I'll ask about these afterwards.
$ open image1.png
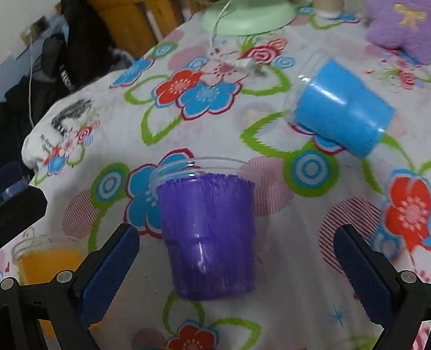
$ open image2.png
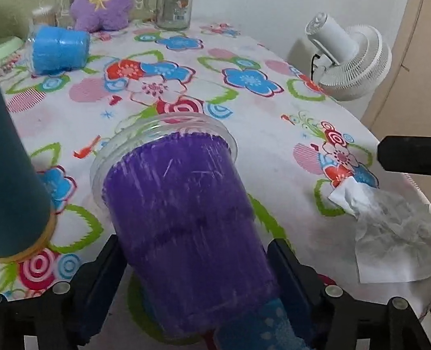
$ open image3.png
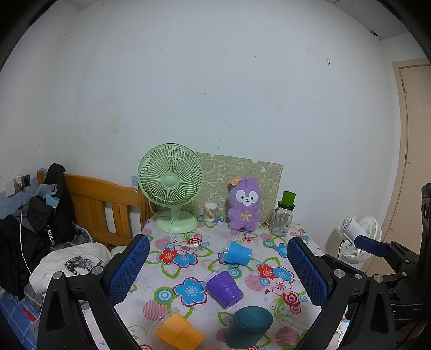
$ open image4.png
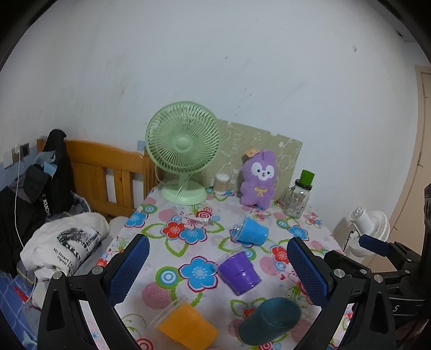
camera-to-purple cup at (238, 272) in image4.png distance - 27.2 centimetres
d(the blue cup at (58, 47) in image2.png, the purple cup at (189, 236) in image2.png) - 30.9 centimetres
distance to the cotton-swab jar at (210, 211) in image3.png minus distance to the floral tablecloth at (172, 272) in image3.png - 30.6 centimetres
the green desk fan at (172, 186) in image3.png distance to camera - 49.5 centimetres
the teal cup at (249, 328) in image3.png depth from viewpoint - 17.2 centimetres
